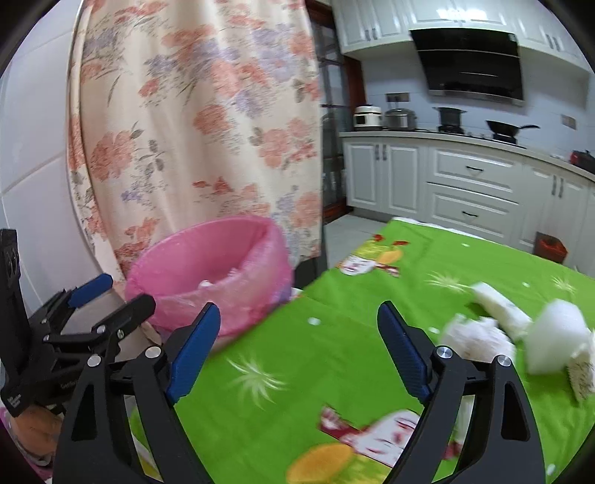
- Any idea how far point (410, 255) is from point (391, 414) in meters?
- approximately 0.270 metres
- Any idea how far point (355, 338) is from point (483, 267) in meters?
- approximately 0.256 metres
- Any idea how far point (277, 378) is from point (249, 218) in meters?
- approximately 0.272 metres
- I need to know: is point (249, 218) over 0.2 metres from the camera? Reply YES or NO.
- YES
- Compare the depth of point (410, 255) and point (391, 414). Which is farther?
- point (410, 255)
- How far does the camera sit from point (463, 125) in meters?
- approximately 1.391 metres
